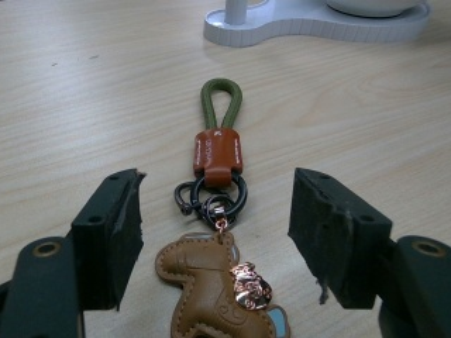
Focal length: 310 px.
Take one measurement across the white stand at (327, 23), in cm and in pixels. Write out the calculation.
True size ≈ 22.2 cm
Endpoints: (205, 23), (426, 23)
Size in the image = 426 - 205 = 221 px
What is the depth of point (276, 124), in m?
0.20
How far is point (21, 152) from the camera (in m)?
0.17
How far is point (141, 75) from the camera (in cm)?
24.0
